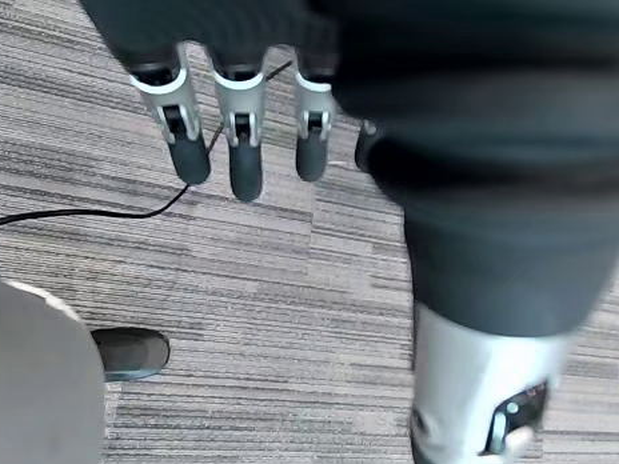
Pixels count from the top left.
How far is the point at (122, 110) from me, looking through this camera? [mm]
About 608 mm.

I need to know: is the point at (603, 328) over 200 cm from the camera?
No.

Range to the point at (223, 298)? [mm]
About 602 mm.

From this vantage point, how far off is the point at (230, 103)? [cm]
About 14.8 cm.

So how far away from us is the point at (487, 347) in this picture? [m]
About 0.065 m.

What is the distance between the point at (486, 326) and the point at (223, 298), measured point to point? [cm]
About 56.8 cm.

